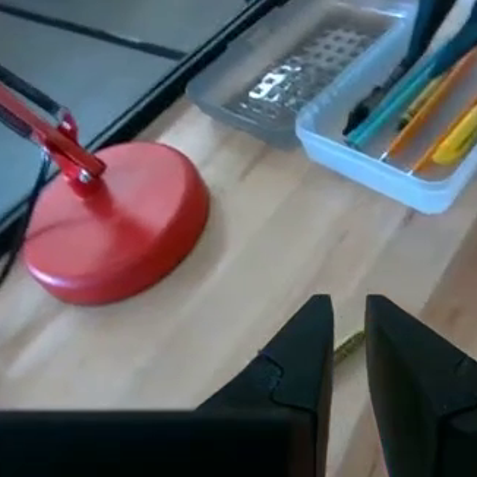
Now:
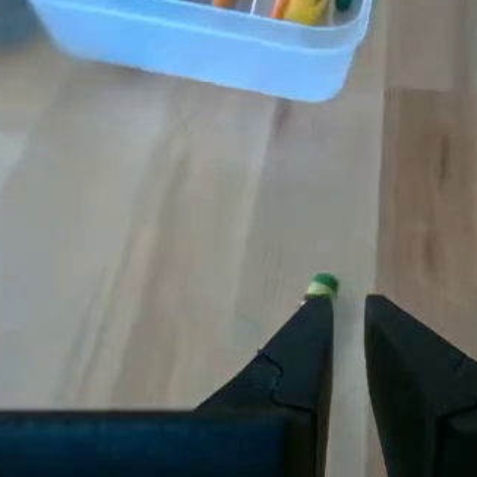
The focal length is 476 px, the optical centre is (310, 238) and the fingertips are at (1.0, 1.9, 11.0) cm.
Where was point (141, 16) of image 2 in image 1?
[343, 155]
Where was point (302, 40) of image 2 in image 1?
[418, 185]
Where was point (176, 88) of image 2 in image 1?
[359, 187]
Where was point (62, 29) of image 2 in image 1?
[310, 151]
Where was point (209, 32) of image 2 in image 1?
[374, 171]
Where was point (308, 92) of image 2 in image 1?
[424, 208]
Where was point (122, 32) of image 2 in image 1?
[335, 160]
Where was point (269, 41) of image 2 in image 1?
[402, 182]
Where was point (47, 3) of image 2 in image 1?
[306, 141]
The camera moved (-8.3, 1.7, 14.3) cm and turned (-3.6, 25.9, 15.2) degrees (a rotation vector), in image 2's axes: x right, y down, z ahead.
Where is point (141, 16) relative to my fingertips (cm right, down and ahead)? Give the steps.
In image 1: (343, 155)
Lens distortion: small
With the camera's turn undone = (343, 155) rotated by (3.6, -25.9, -15.2) degrees = (89, 139)
Disparity in y = 139 − 16 = 123 px
Pixels from centre = 139 − 238 = -99 px
Depth = (focal length × move down − pixels from centre × move ahead) / disparity = (476 × 1.7 − (-99) × 14.3) / 123 = (809.2 − (-1415.7)) / 123 = 2224.9 / 123 = 18.1 cm
Right of the camera = (x − centre x) × depth / focal length = (141 − 310) × 18.1 / 476 = -6.4 cm
Down from the camera = (y − centre y) × depth / focal length = (16 − 238) × 18.1 / 476 = -8.4 cm
From the fingertips = (right, down, depth) − fingertips = (-6.4, -8.4, 18.1) − (1.0, 1.9, 11.0) = (-7.4, -10.3, 7.1) cm
Between the fingers? no
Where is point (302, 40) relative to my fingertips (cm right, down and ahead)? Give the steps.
In image 1: (418, 185)
Lens distortion: small
With the camera's turn undone = (418, 185) rotated by (3.6, -25.9, -15.2) degrees = (179, 156)
Disparity in x = 179 − 302 = -123 px
Pixels from centre = 179 − 310 = -131 px
Depth = (focal length × move right − pixels from centre × move ahead) / disparity = (476 × (-8.3) − (-131) × 14.3) / (-123) = (-3950.8 − (-1873.3)) / (-123) = -2077.5 / (-123) = 16.9 cm
Right of the camera = (x − centre x) × depth / focal length = (302 − 310) × 16.9 / 476 = -0.3 cm
Down from the camera = (y − centre y) × depth / focal length = (40 − 238) × 16.9 / 476 = -7.0 cm
From the fingertips = (right, down, depth) − fingertips = (-0.3, -7.0, 16.9) − (1.0, 1.9, 11.0) = (-1.3, -8.9, 5.9) cm
Between the fingers? no
